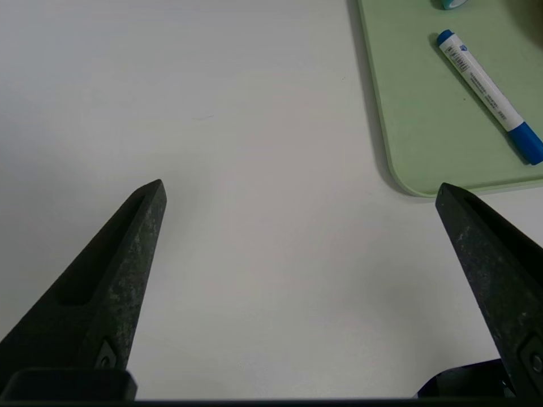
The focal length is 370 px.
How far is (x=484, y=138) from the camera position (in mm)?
329

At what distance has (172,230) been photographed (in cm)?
29.1

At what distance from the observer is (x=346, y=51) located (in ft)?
1.08

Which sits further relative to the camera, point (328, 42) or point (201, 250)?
point (328, 42)

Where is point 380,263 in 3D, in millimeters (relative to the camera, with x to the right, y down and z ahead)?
(91, 50, 304)

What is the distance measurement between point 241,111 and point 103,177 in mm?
125

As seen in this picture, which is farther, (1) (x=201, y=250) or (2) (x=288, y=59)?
(2) (x=288, y=59)

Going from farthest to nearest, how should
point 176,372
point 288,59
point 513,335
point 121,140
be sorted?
point 288,59 > point 121,140 > point 176,372 > point 513,335

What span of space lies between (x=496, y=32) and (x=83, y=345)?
0.42 meters

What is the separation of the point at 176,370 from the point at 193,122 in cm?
19.7

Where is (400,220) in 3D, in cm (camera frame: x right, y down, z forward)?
(11.1, 1.4, 31.2)

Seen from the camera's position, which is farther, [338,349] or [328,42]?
[328,42]

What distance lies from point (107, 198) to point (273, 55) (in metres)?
0.19

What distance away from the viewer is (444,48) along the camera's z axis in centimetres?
33.0

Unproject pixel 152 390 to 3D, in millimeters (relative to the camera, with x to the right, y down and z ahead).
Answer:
(-90, 141, 272)

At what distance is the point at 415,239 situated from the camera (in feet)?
1.02

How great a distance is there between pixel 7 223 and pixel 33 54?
0.14m

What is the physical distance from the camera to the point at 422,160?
12.57 inches

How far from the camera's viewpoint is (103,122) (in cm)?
29.8

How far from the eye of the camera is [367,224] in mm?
308

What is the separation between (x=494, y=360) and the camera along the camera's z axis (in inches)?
11.92

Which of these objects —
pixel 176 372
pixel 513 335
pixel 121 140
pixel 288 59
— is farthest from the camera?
pixel 288 59

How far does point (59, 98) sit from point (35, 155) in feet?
0.17
